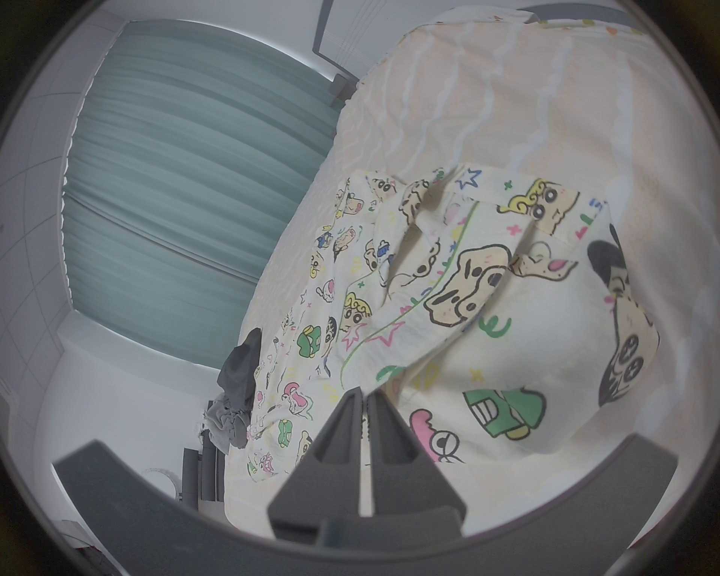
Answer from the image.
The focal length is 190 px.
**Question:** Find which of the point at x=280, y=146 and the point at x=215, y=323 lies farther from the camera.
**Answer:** the point at x=215, y=323

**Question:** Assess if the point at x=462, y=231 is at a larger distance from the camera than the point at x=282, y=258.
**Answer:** nope

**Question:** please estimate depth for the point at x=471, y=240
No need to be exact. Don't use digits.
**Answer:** one hundred one millimetres

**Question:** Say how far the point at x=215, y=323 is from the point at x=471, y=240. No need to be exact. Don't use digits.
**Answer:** two thousand three hundred ninety-two millimetres

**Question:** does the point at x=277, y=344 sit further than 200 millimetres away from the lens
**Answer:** yep

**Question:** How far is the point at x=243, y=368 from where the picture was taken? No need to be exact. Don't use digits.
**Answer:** five hundred sixteen millimetres

